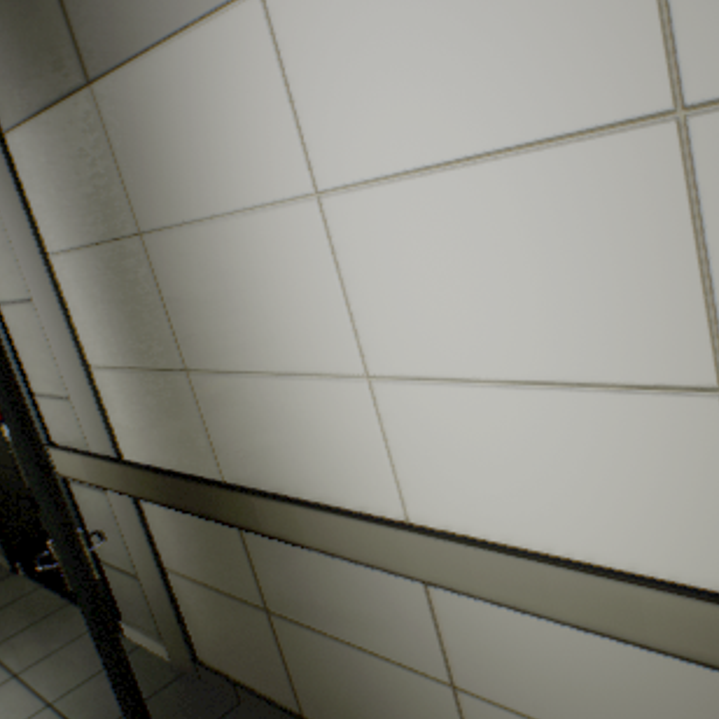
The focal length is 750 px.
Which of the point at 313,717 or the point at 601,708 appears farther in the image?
the point at 313,717

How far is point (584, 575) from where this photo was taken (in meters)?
1.63

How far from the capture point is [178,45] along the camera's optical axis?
215 centimetres

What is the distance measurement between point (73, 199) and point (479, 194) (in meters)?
1.98

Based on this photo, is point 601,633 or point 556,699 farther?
point 556,699

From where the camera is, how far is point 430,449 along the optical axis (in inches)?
76.8

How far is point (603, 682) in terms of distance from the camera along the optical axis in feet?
5.82

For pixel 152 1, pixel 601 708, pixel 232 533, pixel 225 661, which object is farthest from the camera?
pixel 225 661

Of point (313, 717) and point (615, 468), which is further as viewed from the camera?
point (313, 717)

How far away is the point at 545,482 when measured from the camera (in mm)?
1685

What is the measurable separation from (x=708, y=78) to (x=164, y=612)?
11.6 ft

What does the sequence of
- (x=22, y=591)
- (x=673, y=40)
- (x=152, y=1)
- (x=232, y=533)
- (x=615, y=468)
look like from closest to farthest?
(x=673, y=40) → (x=615, y=468) → (x=152, y=1) → (x=232, y=533) → (x=22, y=591)

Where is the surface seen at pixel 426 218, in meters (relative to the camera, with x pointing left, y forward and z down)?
(-0.16, 1.68, -0.32)

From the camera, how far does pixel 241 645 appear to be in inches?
133

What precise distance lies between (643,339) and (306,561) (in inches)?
65.2

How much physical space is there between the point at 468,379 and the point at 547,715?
971 mm

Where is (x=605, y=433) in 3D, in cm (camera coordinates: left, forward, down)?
(-52, 150, 15)

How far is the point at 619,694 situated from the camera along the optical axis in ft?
5.73

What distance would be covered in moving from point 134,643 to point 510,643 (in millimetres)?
2979

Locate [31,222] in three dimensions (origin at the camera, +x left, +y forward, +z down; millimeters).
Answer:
(1308, 3329, -567)

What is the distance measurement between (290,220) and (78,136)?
45.4 inches

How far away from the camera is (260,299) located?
230 cm

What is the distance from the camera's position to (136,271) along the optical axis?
283 cm
